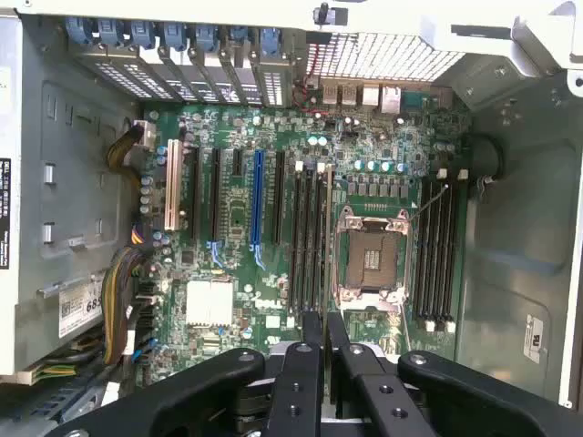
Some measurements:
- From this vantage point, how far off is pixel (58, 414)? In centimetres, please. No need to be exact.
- approximately 27 centimetres
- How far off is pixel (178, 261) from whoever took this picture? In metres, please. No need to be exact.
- approximately 0.35 metres
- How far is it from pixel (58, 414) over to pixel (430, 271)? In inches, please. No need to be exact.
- approximately 13 inches
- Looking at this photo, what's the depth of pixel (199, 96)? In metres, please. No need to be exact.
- approximately 0.33 metres
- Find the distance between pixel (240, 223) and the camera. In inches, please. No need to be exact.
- approximately 14 inches
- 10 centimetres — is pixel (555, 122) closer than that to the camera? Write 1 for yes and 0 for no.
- 0
